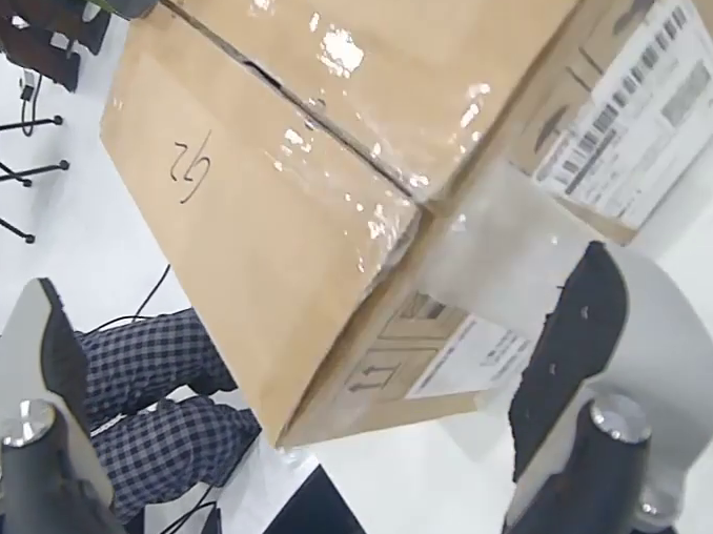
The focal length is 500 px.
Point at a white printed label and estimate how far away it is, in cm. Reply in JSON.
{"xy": [658, 104], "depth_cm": 18.8}
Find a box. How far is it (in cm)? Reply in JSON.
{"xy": [401, 12], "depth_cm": 18.0}
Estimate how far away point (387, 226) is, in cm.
17.4
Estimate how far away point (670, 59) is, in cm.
17.3
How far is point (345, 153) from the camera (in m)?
0.193
